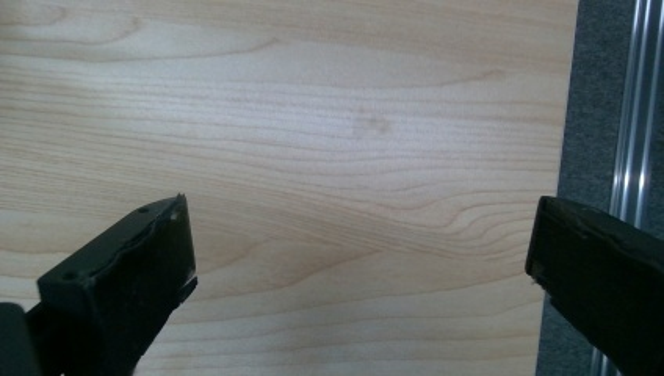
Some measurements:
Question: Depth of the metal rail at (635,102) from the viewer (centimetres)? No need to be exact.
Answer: 85

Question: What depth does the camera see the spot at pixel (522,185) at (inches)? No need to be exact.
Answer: 7

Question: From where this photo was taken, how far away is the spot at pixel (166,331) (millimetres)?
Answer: 162

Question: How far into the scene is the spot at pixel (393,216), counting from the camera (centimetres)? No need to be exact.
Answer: 17

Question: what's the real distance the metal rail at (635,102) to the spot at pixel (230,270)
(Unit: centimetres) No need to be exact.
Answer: 109

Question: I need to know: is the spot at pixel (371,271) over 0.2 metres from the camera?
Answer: no

